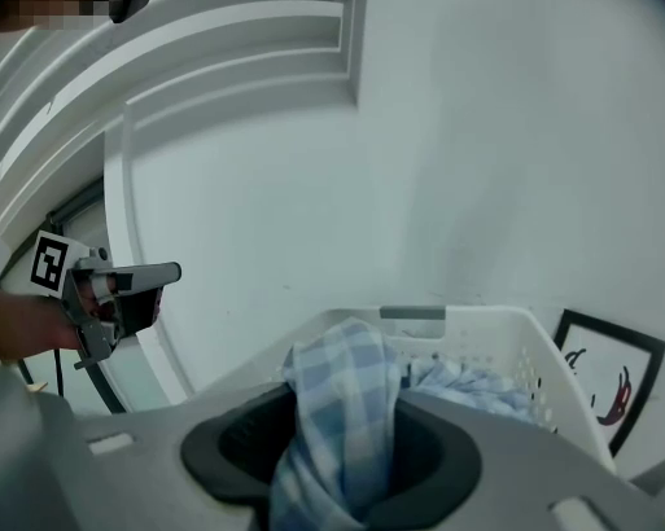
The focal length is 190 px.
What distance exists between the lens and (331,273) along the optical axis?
729mm

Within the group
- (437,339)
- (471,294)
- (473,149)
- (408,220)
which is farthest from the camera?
(408,220)

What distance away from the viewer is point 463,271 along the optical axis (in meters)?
0.388

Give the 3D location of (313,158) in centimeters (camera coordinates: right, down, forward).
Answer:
(-7.1, -40.0, 69.2)

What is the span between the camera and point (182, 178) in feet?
1.990

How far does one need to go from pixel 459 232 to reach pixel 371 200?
0.417m

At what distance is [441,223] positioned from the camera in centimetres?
43.4

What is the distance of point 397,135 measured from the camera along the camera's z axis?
20.27 inches

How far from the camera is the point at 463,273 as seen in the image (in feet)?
1.275

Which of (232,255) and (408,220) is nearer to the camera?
(408,220)

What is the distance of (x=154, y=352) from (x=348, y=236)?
0.921 m

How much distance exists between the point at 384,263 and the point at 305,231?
12.79 inches

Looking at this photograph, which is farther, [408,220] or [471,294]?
[408,220]

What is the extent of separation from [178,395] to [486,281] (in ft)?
3.775

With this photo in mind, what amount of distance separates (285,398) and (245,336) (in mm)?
710

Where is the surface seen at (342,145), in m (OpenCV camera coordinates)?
(0.040, -0.466, 0.709)

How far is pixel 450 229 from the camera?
0.408m

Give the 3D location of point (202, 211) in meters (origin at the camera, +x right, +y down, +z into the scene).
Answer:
(-0.467, -0.205, 0.632)

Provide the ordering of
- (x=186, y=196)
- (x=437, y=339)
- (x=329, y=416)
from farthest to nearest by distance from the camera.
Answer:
(x=186, y=196)
(x=437, y=339)
(x=329, y=416)

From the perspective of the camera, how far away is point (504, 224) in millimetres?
273

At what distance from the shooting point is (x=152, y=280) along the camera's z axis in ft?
0.595

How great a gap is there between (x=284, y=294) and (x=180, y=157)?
67.4cm

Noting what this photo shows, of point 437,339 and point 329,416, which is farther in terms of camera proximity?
point 437,339
